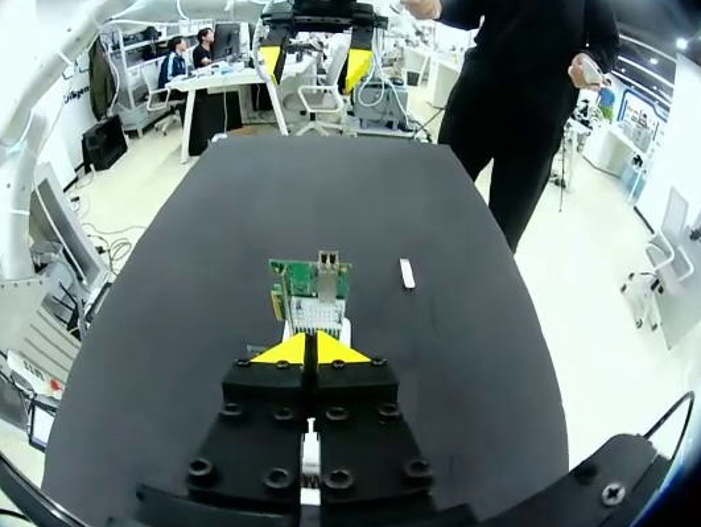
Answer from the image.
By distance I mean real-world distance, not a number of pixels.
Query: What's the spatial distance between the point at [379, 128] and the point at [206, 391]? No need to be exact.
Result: From the point at [379, 128] to the point at [206, 391] it is 259 cm.
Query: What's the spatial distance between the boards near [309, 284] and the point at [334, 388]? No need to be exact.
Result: From the boards near [309, 284] to the point at [334, 388] it is 16 cm.
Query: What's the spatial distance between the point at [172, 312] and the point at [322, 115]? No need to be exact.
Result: From the point at [172, 312] to the point at [322, 115] it is 250 cm.
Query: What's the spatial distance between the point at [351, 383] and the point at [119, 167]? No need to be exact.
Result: From the point at [351, 383] to the point at [119, 167] it is 320 cm.
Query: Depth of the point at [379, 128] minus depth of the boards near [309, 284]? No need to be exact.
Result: The point at [379, 128] is farther from the camera than the boards near [309, 284] by 217 cm.
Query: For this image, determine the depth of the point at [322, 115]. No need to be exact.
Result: The distance between the lens and the point at [322, 115] is 235 cm.
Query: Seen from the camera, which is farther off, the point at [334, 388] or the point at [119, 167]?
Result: Between the point at [334, 388] and the point at [119, 167], the object deeper in the scene is the point at [119, 167].
